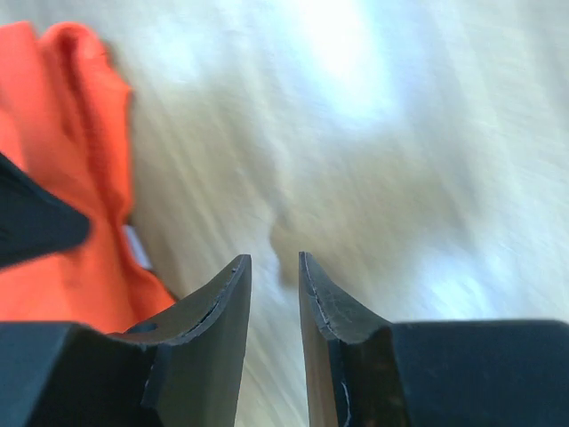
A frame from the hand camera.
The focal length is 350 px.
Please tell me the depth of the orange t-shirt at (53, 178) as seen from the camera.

The camera is 6.6 in from the orange t-shirt at (53, 178).

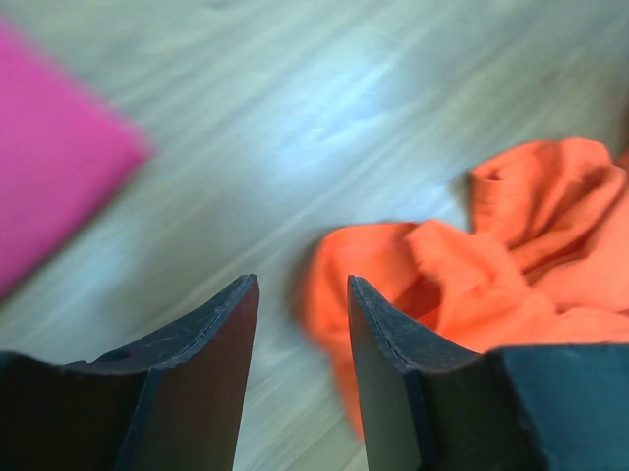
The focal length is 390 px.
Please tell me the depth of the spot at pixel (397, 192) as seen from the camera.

The camera is 9.9 in from the spot at pixel (397, 192).

